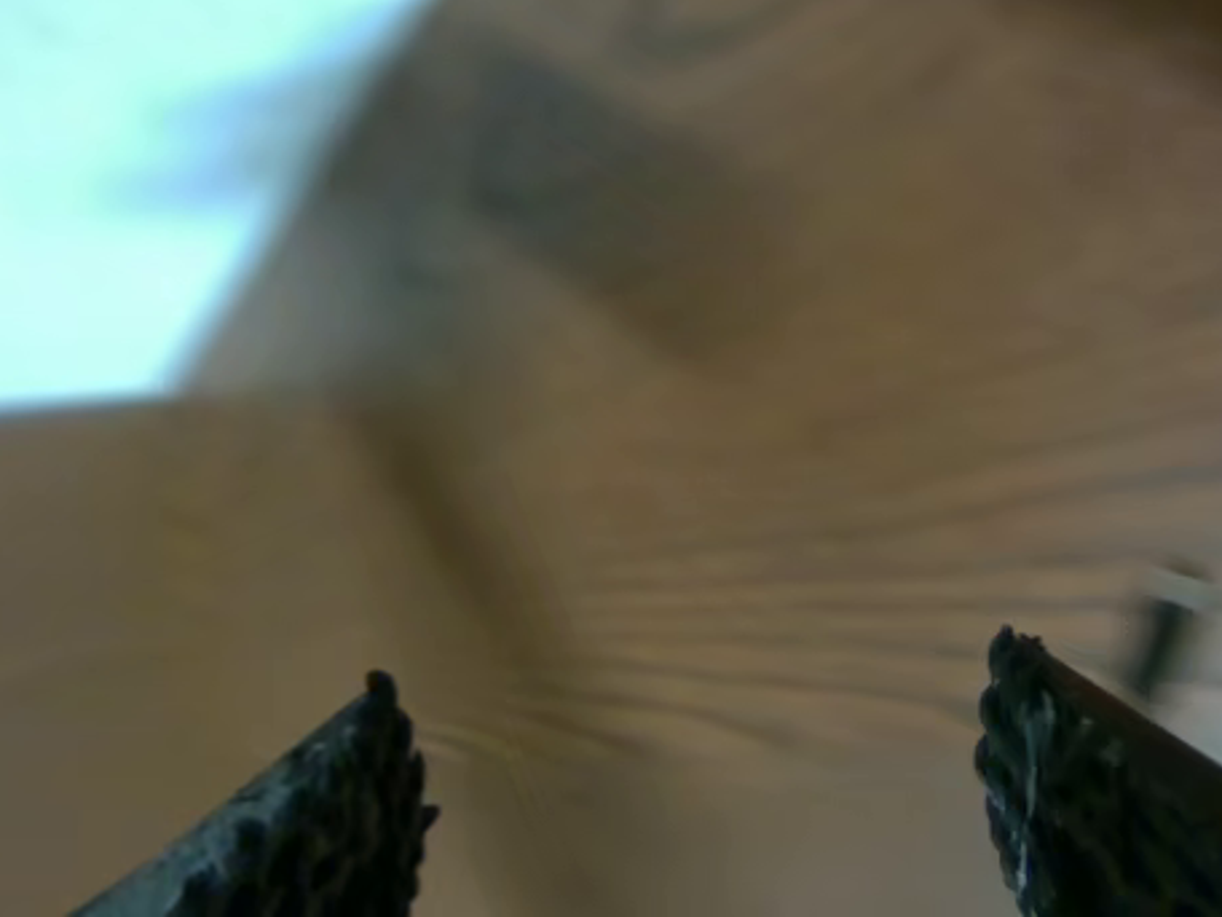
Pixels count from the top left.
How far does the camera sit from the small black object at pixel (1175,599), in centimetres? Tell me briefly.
Close to 19.9 cm.
